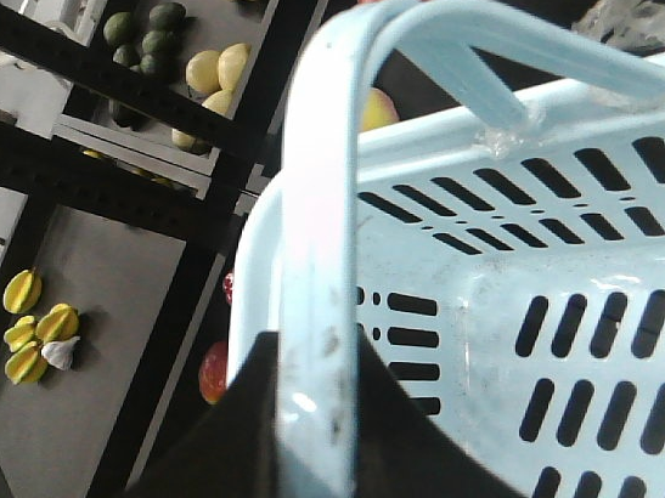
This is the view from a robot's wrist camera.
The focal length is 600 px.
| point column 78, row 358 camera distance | 1.136 meters |
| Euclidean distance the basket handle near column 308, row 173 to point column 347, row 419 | 0.037 meters |
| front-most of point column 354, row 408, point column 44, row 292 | point column 354, row 408 |
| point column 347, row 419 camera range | 0.083 meters |
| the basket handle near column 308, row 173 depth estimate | 0.092 meters |
